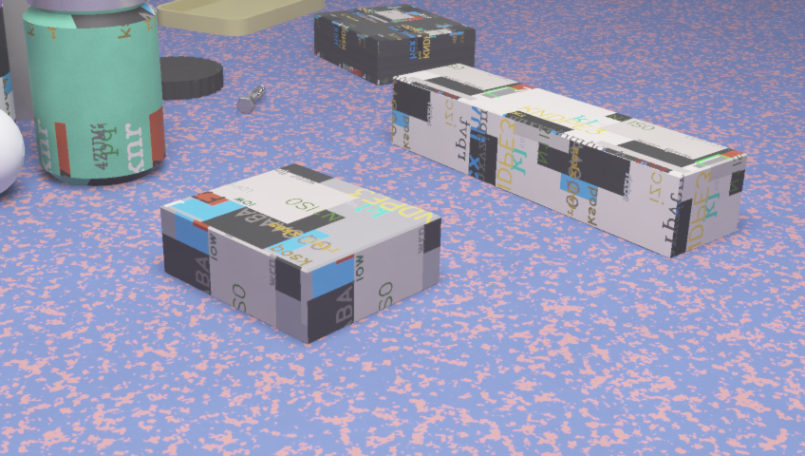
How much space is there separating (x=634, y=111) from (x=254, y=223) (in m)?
0.311

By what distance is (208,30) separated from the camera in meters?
0.810

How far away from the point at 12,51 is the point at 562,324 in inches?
13.71

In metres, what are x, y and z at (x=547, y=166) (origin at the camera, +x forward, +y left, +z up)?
(0.508, -0.065, 0.028)

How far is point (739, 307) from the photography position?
0.427m

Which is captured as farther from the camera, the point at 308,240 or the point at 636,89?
the point at 636,89

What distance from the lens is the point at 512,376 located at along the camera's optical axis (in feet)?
1.236

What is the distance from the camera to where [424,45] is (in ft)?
2.303

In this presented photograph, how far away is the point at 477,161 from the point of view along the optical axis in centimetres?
54.4

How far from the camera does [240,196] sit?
44.3cm

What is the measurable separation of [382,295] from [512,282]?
0.189ft

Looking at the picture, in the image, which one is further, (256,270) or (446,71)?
(446,71)

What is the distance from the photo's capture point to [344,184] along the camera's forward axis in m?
0.457

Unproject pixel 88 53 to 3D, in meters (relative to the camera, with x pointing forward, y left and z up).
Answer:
(0.499, 0.139, 0.077)

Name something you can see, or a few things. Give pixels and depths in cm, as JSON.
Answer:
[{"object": "bolt", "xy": [251, 100], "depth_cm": 63.4}]

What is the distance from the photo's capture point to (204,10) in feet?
2.837

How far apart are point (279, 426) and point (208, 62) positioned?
0.393 meters

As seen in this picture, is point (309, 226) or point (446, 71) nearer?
point (309, 226)
